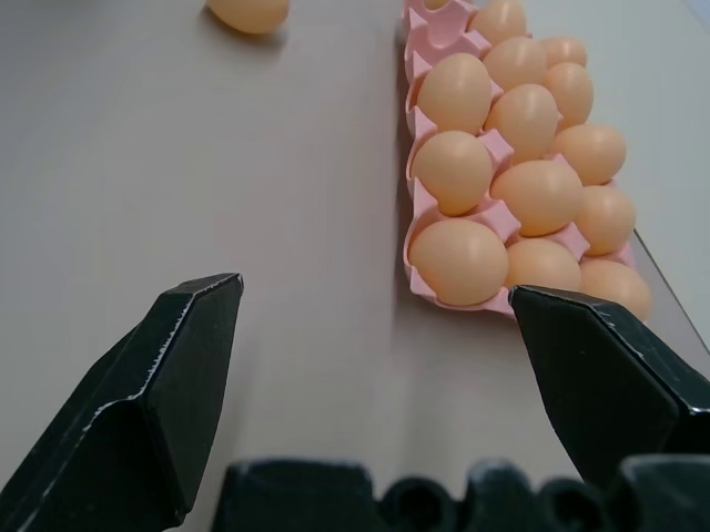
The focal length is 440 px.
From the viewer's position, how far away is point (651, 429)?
0.061 meters

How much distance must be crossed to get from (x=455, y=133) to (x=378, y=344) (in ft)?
0.352

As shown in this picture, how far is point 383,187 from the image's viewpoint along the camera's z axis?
0.798 feet

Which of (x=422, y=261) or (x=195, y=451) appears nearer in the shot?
(x=195, y=451)

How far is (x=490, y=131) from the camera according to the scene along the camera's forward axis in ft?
0.785

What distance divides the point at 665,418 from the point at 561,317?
0.082ft

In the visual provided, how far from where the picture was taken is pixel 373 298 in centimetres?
20.4

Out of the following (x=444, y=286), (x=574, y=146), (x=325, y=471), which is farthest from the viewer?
(x=574, y=146)

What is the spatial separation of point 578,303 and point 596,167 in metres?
0.219

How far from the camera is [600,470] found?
0.071 meters

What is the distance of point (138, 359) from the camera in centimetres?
6.1

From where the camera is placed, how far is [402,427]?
173 mm

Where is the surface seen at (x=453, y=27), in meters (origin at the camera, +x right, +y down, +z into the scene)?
(0.073, -0.167, 0.306)

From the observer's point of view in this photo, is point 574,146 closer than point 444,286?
No

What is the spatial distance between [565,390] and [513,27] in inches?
11.33

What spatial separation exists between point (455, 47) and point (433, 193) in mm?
135

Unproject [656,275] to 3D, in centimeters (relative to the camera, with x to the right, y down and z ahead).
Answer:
(20.9, 0.7, 29.6)

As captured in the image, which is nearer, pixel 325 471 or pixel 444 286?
pixel 325 471

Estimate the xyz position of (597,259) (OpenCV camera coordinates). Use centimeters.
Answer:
(13.1, -0.3, 23.0)

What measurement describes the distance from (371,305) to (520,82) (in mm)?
174

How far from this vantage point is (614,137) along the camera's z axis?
0.258 meters

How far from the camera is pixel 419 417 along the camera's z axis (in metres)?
0.178

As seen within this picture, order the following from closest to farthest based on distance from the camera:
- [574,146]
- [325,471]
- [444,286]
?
[325,471], [444,286], [574,146]
